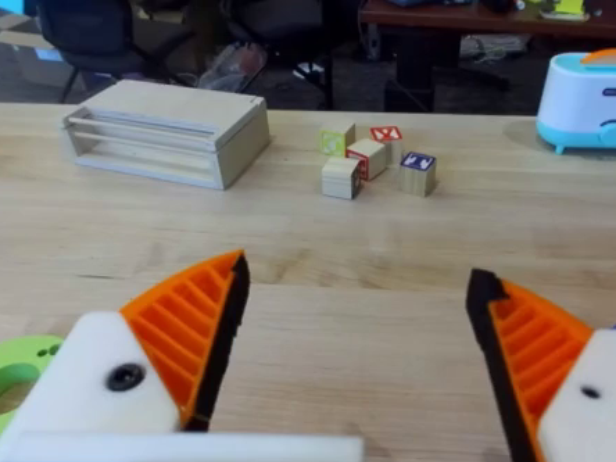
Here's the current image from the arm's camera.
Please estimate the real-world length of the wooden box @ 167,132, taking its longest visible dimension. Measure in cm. At its longest, the wooden box @ 167,132 measures roughly 20.7cm.
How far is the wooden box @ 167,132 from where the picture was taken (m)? The wooden box @ 167,132 sits 0.526m from the camera.
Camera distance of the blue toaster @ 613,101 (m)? From the lens, the blue toaster @ 613,101 is about 0.511m away.
